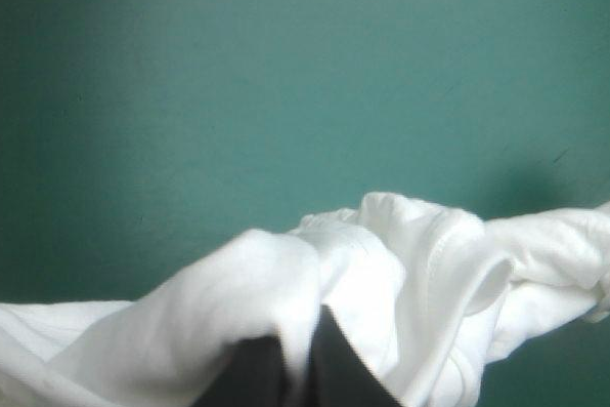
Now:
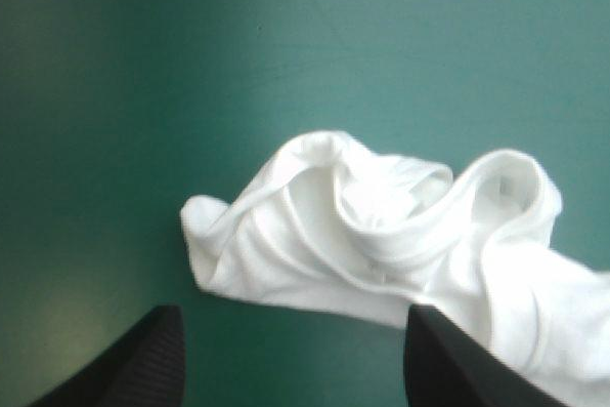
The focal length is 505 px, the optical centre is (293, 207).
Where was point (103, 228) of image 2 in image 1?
out of view
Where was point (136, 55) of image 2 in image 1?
out of view
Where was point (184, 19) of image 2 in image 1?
out of view
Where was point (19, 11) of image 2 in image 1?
out of view
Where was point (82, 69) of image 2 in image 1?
out of view
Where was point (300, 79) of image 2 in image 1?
out of view
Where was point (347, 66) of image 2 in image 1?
out of view
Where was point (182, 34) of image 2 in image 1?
out of view
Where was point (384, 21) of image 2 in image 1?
out of view
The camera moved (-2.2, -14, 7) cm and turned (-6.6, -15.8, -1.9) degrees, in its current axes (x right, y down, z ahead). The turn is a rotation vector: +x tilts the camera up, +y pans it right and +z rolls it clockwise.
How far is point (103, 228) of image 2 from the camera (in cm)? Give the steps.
Match in image 1: out of view, so can't triangulate
Depth ~ 28.2 cm
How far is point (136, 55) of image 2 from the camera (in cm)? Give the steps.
Match in image 1: out of view, so can't triangulate
Depth ~ 28.6 cm
